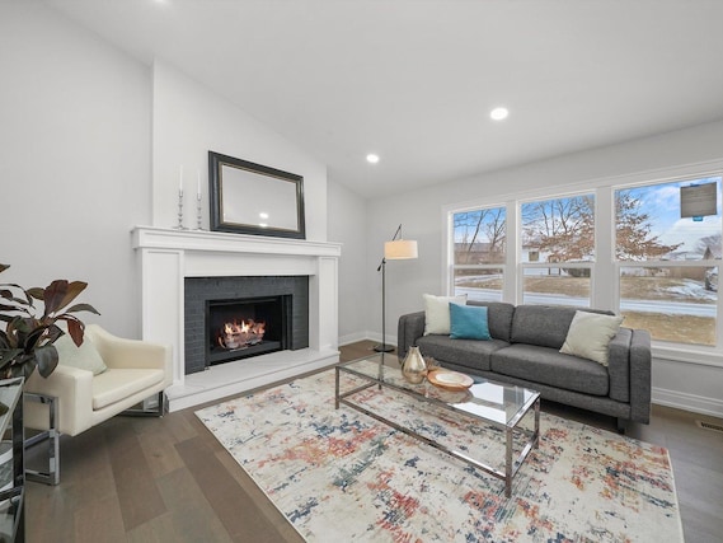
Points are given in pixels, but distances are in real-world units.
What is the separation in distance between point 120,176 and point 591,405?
4.26m

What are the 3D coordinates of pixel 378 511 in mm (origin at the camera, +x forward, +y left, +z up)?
(1486, -75, -1148)

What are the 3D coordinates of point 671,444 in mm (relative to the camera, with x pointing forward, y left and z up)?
(2109, -2057, -1151)

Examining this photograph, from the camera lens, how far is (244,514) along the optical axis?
1.47 m

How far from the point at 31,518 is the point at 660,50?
14.0 ft

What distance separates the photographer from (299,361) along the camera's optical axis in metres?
3.45

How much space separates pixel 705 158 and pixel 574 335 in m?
1.78

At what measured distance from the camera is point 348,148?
12.0 ft

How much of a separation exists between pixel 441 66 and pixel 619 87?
1.29m

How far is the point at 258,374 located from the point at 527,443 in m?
2.34

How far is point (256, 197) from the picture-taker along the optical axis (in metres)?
3.34

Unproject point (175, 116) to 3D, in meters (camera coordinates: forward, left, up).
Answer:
(2.86, 1.73, 1.44)

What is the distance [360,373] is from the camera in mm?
2332

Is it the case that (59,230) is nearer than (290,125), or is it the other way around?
(59,230)

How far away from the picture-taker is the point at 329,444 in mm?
2036

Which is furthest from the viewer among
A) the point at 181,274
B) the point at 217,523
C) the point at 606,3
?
the point at 181,274

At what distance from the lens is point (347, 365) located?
255cm

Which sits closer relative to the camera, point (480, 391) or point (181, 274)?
point (480, 391)

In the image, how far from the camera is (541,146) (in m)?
3.17

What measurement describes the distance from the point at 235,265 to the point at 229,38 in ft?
6.38

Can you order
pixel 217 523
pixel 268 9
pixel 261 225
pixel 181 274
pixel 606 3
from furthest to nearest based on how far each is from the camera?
1. pixel 261 225
2. pixel 181 274
3. pixel 268 9
4. pixel 606 3
5. pixel 217 523

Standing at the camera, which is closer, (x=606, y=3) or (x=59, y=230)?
(x=606, y=3)

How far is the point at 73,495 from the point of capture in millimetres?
1557
